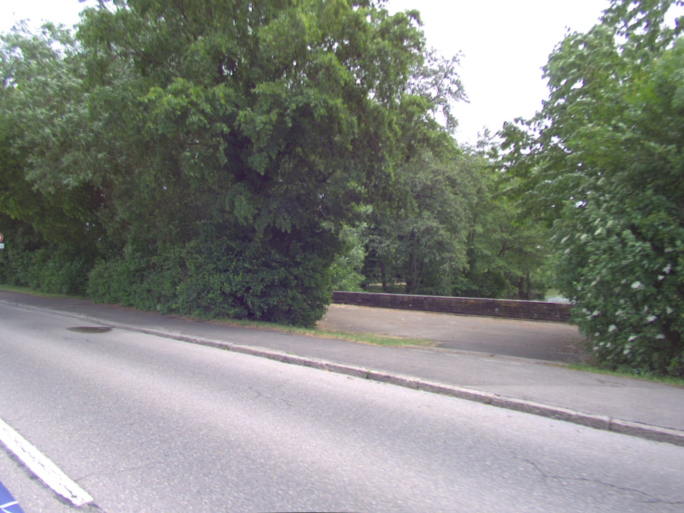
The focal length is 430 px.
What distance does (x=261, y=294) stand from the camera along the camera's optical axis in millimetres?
11879

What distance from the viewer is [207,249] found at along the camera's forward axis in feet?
38.4

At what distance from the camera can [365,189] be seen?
12.6m

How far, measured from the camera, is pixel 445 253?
3126cm

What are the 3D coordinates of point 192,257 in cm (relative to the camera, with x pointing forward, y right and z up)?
(1275, -458, -3)

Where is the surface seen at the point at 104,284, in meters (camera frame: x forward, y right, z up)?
(16.12, -9.30, -1.07)

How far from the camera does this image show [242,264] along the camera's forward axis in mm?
11432

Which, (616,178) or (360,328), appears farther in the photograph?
(360,328)

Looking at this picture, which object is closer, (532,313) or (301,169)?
(301,169)

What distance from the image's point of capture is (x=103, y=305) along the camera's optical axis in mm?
15375

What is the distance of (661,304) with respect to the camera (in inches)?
270

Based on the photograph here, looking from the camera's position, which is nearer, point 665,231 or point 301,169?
point 665,231

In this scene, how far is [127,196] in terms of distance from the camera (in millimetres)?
14721

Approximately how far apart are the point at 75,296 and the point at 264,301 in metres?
14.5

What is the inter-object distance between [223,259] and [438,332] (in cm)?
736

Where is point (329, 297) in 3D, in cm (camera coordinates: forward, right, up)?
(1350, -41, -126)

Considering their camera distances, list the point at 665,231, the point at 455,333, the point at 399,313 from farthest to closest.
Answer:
the point at 399,313 > the point at 455,333 > the point at 665,231

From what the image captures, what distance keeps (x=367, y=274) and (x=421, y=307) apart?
14.2m

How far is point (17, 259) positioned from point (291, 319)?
22.7 m

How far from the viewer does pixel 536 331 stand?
13977mm

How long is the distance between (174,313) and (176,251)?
1.99 m

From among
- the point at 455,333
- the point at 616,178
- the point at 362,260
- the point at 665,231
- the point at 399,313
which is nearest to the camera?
the point at 665,231

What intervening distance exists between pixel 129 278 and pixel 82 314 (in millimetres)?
2413
